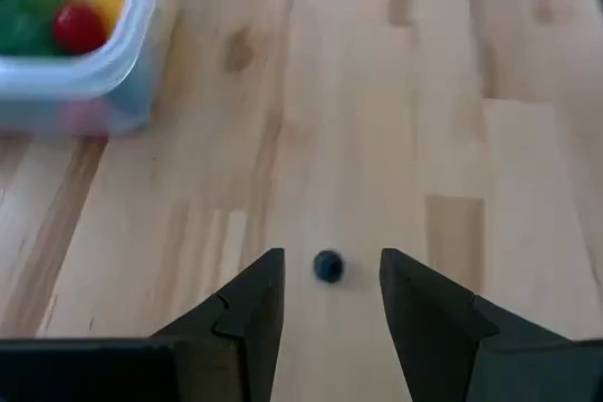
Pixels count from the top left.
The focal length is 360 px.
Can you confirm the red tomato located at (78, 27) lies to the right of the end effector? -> No
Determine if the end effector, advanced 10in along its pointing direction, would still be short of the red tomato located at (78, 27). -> No
